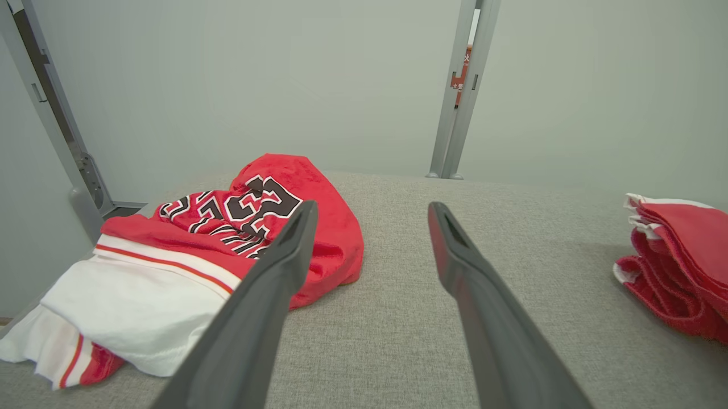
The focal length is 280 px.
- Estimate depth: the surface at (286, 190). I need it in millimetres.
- It's roughly 292 mm from the lens.
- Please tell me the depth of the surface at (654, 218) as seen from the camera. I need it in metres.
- 0.23 m, roughly.
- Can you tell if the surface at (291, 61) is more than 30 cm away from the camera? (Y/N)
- Y
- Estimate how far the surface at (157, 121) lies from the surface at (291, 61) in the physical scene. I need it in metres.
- Around 0.40 m.
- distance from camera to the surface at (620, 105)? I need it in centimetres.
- I'd say 67 cm.
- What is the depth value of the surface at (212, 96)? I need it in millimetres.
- The surface at (212, 96) sits about 688 mm away.
